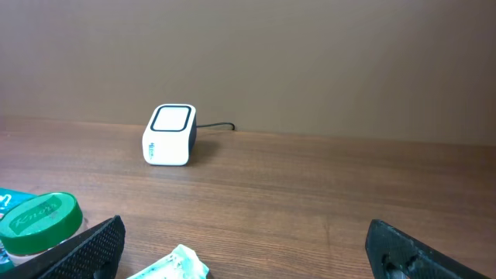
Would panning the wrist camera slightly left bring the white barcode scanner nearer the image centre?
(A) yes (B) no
A
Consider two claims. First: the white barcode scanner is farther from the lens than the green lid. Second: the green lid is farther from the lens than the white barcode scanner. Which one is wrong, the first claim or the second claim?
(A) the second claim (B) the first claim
A
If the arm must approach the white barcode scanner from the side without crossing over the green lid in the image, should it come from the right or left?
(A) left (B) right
B
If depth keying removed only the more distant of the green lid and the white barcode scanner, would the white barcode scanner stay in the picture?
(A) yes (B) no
B
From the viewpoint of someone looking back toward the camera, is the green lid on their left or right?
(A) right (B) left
A
